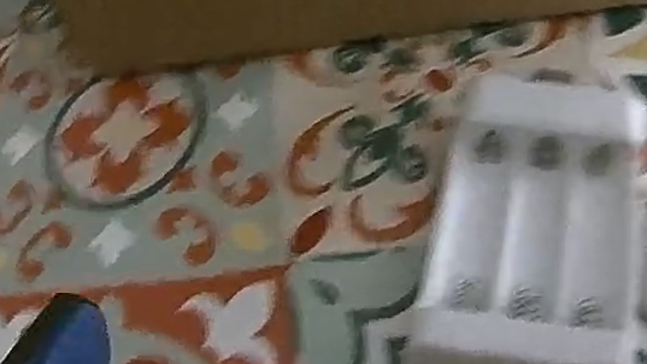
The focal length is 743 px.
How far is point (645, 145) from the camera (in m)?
0.192
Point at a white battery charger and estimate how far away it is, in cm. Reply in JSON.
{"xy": [535, 247], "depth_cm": 16.6}
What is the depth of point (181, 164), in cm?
19.7
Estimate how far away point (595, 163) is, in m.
0.179
